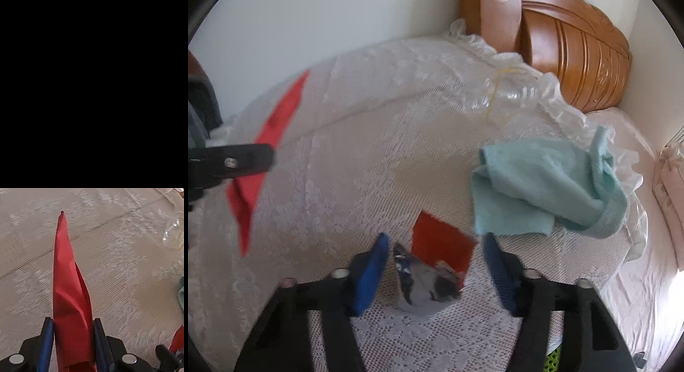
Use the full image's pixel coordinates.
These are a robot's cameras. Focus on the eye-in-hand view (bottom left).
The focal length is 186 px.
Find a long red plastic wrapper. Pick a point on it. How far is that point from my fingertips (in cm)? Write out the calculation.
Where the fingertips would meet: at (71, 329), depth: about 13.1 cm
Long red plastic wrapper: at (70, 302), depth: about 11.9 cm
Ahead = object depth - fingertip depth = 11.9 - 13.1 = -1.2 cm
Right of the fingertips: about 0.0 cm
Down from the fingertips: about -2.1 cm
Distance = sqrt(ahead^2 + right^2 + down^2) = sqrt((-1.2)^2 + 0.0^2 + (-2.1)^2) = 2.4 cm
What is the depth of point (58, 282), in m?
0.125
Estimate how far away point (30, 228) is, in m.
0.236
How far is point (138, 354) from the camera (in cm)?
18.5
